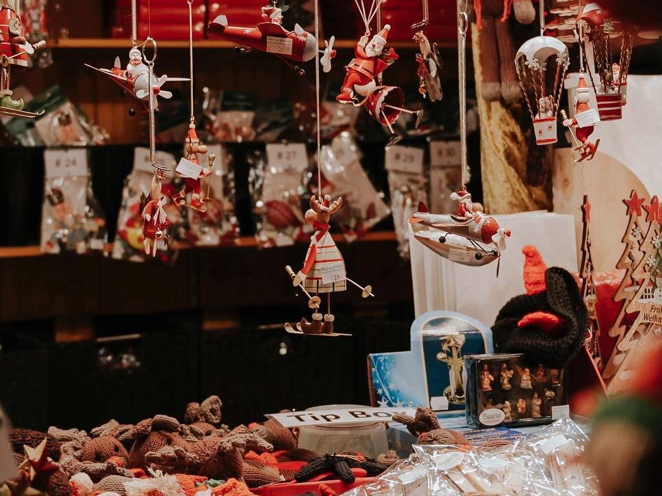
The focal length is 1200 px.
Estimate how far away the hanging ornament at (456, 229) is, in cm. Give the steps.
Edge pixels: (422, 209), (482, 266)
Actual span ≈ 18.9 cm
Span in pixels = sqrt((482 - 422)^2 + (266 - 209)^2) = 83 px
Distance from the camera = focal length * actual span / span in pixels = 1200 * 18.9 / 83 = 273.3 cm
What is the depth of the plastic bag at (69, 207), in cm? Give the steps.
Edge pixels: (76, 148), (76, 252)
Actual span ≈ 35.7 cm
Span in pixels = 252 - 148 = 104 px
Distance from the camera = focal length * actual span / span in pixels = 1200 * 35.7 / 104 = 411.9 cm
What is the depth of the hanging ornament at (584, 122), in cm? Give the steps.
Edge pixels: (581, 71), (581, 161)
Actual span ≈ 23.2 cm
Span in pixels = 161 - 71 = 90 px
Distance from the camera = focal length * actual span / span in pixels = 1200 * 23.2 / 90 = 309.3 cm
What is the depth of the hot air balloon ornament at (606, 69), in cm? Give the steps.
Edge pixels: (592, 4), (615, 120)
Actual span ≈ 31.8 cm
Span in pixels = sqrt((615 - 592)^2 + (120 - 4)^2) = 118 px
Distance from the camera = focal length * actual span / span in pixels = 1200 * 31.8 / 118 = 323.4 cm
